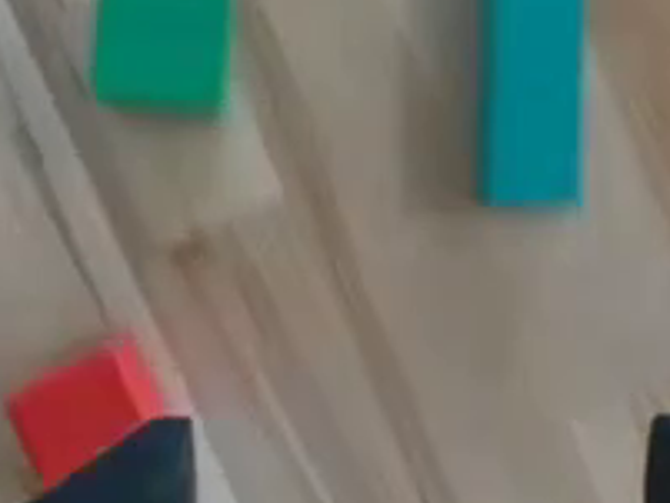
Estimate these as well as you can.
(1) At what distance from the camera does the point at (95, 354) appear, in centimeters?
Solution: Approximately 27.8 centimeters
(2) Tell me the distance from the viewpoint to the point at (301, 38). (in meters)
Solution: Approximately 0.277 meters
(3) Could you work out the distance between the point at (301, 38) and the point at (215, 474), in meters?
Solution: Approximately 0.116 meters
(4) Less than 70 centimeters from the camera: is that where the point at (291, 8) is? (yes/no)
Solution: Yes
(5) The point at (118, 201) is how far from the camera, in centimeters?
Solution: Approximately 27.6 centimeters
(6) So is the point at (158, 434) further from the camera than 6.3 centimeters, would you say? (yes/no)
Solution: Yes
